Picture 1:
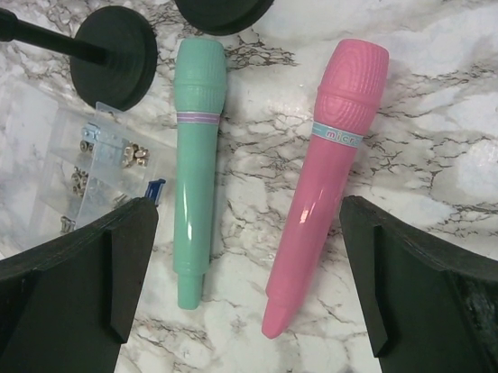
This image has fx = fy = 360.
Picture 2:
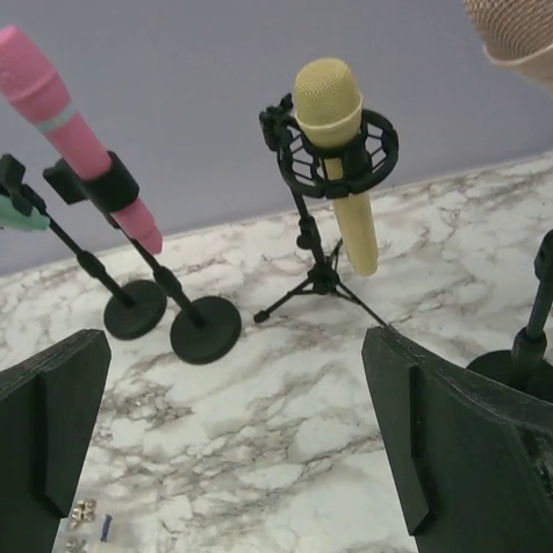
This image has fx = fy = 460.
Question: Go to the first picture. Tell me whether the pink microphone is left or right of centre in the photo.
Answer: right

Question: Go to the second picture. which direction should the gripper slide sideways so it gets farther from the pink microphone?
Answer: right

